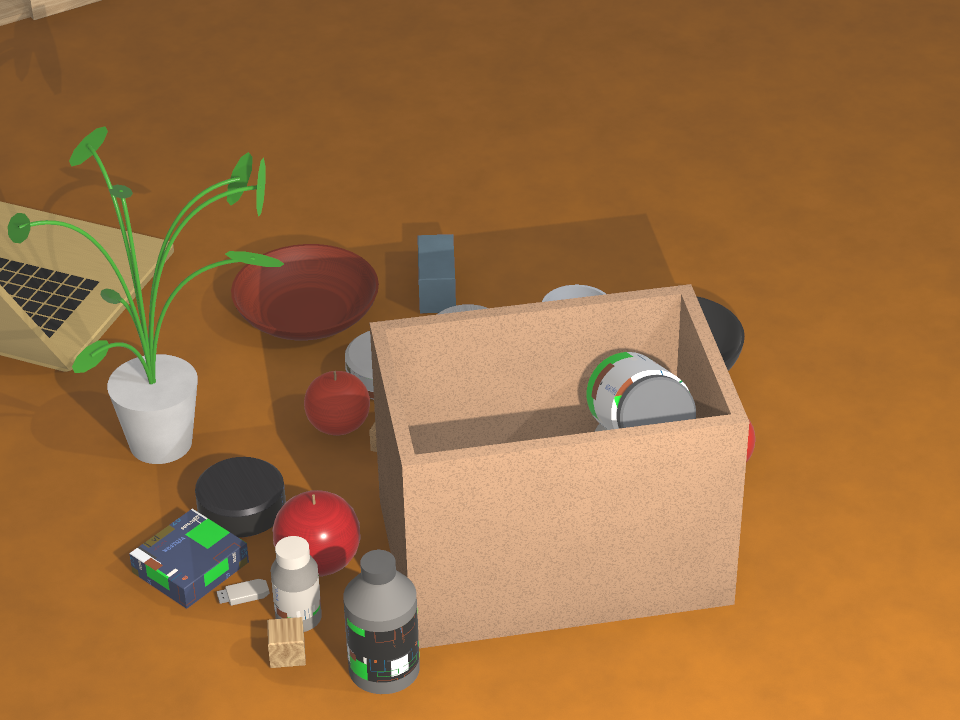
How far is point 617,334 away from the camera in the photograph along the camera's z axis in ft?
6.678

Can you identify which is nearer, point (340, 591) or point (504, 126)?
point (340, 591)

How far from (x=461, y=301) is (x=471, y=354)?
363 mm

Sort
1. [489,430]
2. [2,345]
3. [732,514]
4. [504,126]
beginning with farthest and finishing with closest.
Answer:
1. [504,126]
2. [2,345]
3. [489,430]
4. [732,514]

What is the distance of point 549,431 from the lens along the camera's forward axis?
2.095m

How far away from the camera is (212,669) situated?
1960 millimetres

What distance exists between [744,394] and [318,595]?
52.4 cm

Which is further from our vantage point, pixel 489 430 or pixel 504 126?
pixel 504 126

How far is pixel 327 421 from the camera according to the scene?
2173 mm

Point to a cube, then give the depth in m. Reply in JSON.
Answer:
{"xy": [286, 642], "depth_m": 1.942}

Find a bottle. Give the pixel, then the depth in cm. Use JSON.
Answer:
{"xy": [296, 582], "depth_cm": 195.6}

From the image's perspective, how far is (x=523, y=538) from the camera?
1915 mm

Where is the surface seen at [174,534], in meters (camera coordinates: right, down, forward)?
(-0.286, 0.164, 2.059)

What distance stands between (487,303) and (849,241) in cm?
41.9

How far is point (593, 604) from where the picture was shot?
1.981 m

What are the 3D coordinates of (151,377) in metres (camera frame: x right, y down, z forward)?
(-0.321, 0.017, 2.145)

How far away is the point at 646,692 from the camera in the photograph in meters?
1.931

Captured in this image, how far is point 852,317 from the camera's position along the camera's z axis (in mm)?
2346

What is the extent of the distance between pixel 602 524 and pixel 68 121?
1.059m
